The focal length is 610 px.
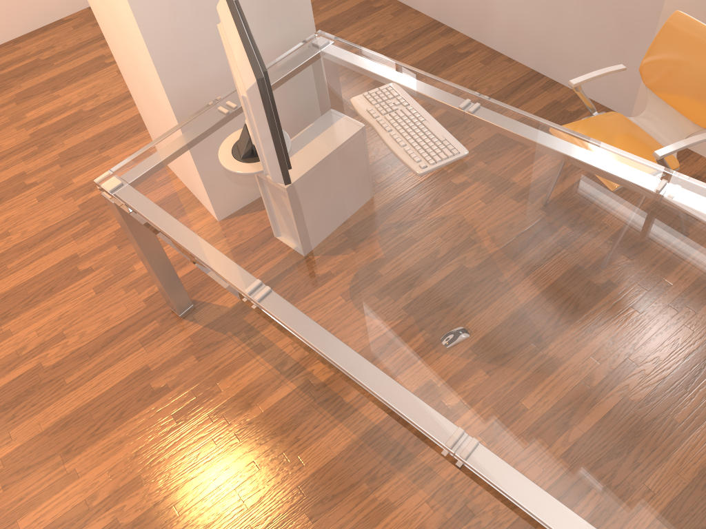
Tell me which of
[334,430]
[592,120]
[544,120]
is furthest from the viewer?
[592,120]

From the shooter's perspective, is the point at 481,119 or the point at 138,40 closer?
the point at 481,119

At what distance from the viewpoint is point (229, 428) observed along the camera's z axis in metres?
2.23

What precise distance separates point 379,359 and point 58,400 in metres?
1.55

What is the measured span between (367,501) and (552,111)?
2.18 meters

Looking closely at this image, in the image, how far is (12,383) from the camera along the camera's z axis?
8.09ft

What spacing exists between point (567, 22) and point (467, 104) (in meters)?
1.35

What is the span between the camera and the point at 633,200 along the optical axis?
1716 millimetres

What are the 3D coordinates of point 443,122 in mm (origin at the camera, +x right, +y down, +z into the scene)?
(300, -469, 2025)

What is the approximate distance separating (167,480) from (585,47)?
107 inches

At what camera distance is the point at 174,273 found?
2426mm

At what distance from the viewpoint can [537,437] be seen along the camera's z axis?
1321 millimetres

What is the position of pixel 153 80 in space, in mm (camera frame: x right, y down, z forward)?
(-779, -717, 2385)

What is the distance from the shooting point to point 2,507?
2.14m

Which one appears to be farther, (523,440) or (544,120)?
(544,120)

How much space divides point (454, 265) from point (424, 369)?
33 centimetres

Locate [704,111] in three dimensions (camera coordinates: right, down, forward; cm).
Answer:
(122, -53, 212)

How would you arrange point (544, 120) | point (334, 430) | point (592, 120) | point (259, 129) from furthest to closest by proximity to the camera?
point (592, 120)
point (334, 430)
point (544, 120)
point (259, 129)

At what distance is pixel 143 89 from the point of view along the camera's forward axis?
8.66ft

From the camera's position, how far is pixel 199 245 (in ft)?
5.89

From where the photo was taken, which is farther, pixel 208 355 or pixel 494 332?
pixel 208 355

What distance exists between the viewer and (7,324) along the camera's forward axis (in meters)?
2.66

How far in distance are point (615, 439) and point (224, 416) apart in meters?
1.43
